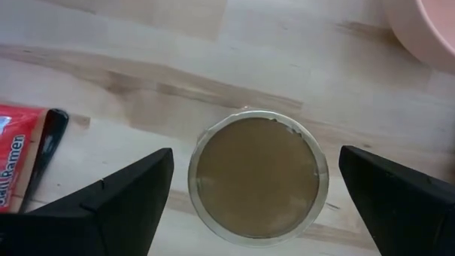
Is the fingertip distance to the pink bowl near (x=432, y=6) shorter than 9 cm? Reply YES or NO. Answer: NO
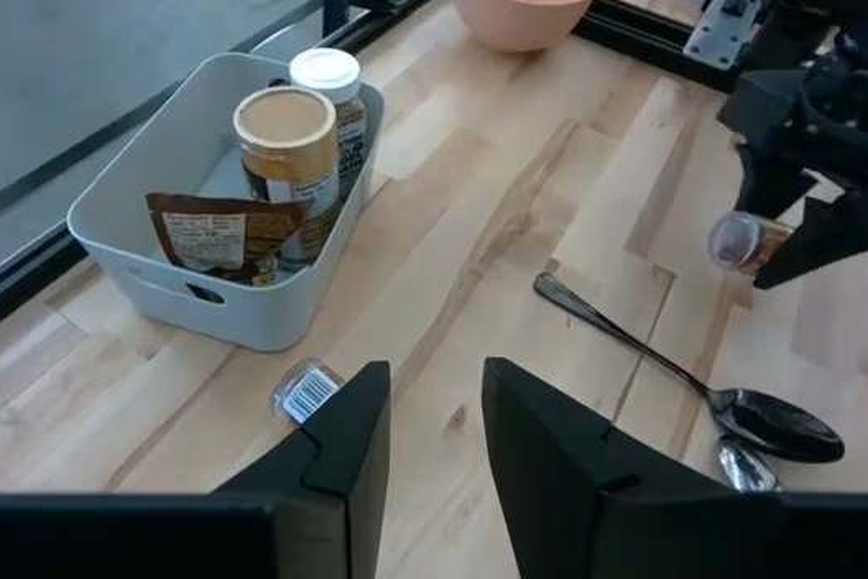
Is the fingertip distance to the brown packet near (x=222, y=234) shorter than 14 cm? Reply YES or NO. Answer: NO
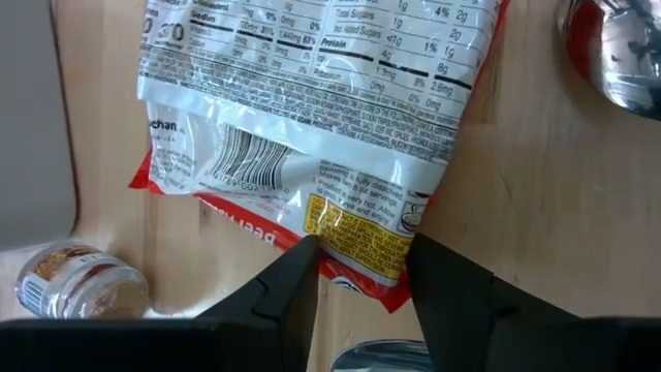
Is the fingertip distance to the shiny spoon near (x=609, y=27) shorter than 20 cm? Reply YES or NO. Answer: YES
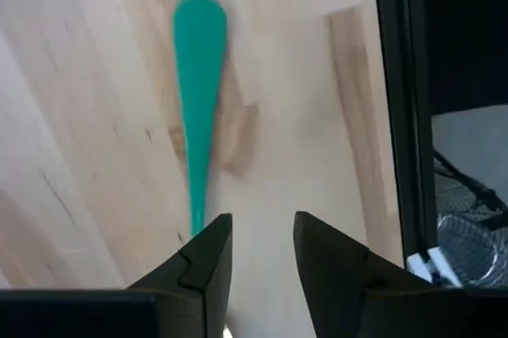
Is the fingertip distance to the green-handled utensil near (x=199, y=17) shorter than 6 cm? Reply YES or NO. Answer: NO
